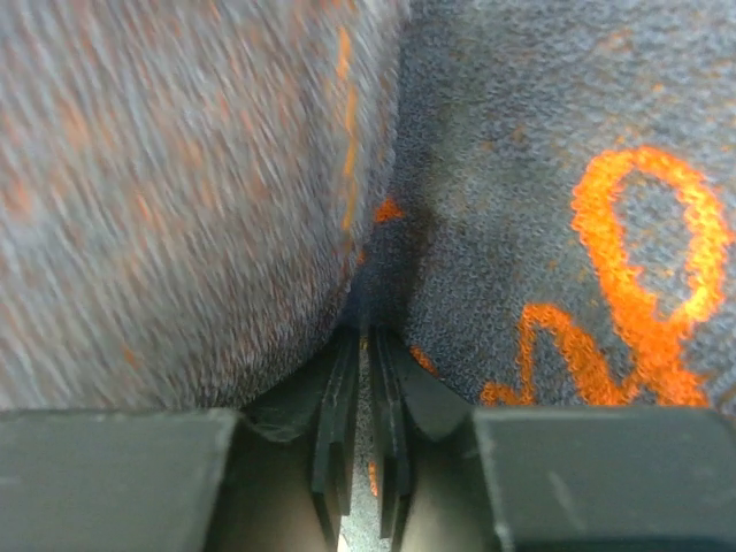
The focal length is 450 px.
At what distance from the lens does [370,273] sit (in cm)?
13.1

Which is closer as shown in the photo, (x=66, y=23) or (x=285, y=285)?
(x=66, y=23)

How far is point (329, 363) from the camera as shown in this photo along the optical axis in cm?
10.5

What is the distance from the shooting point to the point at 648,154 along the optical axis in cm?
7.3

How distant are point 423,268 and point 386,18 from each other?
0.201 feet

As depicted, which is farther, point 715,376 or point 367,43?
point 367,43

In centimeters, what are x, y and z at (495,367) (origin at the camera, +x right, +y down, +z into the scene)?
(3.2, 2.3, 11.1)

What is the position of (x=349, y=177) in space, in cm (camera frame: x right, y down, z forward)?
(-0.4, -2.2, 10.2)

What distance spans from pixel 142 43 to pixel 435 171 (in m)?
0.071

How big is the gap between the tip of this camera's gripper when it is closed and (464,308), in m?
0.045

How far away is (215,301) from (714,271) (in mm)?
80

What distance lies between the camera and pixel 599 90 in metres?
0.077

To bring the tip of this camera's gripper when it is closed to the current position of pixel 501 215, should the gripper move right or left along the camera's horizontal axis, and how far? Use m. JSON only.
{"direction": "right", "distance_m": 0.034}

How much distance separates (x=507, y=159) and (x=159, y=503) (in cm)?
9.0

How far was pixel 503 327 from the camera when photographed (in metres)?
0.108

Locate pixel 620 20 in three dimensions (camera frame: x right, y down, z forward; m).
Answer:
(0.041, -0.041, 0.072)

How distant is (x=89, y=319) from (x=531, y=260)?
83mm

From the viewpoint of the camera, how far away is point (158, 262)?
0.228 ft

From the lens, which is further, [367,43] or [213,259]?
[367,43]

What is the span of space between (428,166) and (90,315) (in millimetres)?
82

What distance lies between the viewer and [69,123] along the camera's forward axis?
0.059 meters

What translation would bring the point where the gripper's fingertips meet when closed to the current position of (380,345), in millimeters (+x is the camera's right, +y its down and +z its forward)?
(7, 0, -28)

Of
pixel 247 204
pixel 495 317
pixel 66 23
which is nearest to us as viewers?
pixel 66 23

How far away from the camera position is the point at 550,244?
0.306 ft

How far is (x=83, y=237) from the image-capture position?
6.2 cm

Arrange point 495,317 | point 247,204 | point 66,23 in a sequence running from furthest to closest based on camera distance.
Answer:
point 495,317 > point 247,204 > point 66,23
